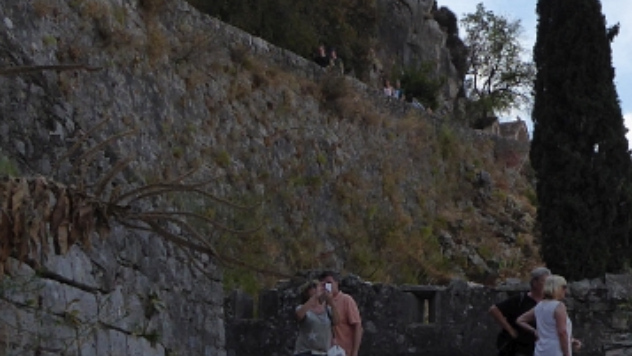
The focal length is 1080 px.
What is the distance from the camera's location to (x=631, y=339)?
11035 mm

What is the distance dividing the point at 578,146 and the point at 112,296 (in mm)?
14384

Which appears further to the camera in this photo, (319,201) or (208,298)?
(319,201)

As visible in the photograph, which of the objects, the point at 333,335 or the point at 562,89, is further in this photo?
the point at 562,89

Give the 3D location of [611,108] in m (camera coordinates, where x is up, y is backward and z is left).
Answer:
(1.32, -20.26, -5.65)

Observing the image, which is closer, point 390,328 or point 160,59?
point 390,328

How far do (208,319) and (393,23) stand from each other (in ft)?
94.4

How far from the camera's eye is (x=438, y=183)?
2629 cm

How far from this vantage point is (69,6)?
13.4 m

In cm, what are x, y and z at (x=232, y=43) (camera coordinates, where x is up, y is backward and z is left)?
(233, -1897, 142)

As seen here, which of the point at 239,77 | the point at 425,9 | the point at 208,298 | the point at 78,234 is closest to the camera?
the point at 78,234

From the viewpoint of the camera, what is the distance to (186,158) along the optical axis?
53.0ft

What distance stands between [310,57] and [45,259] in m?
20.6

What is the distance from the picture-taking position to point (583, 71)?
20401 mm

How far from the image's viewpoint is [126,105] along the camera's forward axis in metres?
14.6

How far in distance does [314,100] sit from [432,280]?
172 inches

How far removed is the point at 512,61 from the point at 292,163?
121 feet

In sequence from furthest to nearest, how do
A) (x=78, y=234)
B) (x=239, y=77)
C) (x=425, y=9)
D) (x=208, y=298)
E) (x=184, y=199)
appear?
1. (x=425, y=9)
2. (x=239, y=77)
3. (x=184, y=199)
4. (x=208, y=298)
5. (x=78, y=234)

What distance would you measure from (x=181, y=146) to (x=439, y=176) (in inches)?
456

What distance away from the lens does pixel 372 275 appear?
66.2 feet

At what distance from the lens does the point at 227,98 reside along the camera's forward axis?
18.2 meters

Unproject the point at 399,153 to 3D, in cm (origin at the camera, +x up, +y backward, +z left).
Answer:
(57, -2482, -192)

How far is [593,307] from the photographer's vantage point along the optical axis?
12454 mm
